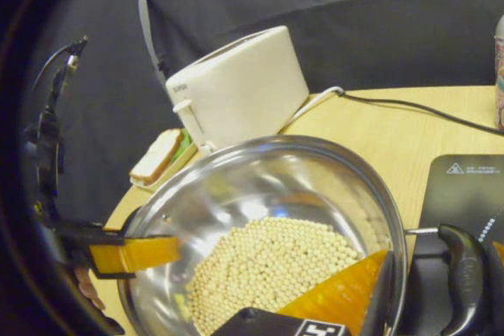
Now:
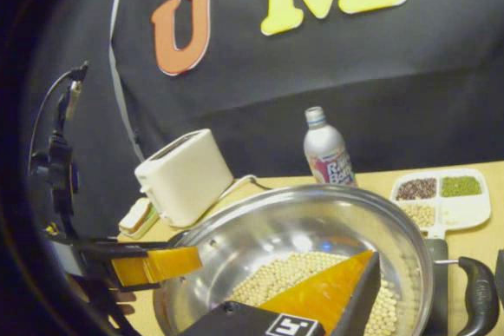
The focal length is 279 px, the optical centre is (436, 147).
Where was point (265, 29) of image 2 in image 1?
out of view
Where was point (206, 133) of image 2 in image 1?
[279, 30]
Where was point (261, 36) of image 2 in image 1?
out of view
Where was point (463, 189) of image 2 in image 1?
out of view
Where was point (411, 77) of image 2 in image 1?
out of view
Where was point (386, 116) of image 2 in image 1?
out of view
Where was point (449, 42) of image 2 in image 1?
out of view
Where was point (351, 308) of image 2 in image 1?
on the gripper
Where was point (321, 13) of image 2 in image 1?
out of view
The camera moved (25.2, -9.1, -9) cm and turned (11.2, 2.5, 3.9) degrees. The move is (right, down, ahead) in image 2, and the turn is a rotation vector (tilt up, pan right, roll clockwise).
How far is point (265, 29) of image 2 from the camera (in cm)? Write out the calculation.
In image 1: out of view, so can't triangulate
Estimated depth ≈ 52.6 cm
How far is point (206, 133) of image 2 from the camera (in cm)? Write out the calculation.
In image 1: (279, 30)
Lens distortion: too large to triangulate
Estimated depth ≈ 49.2 cm
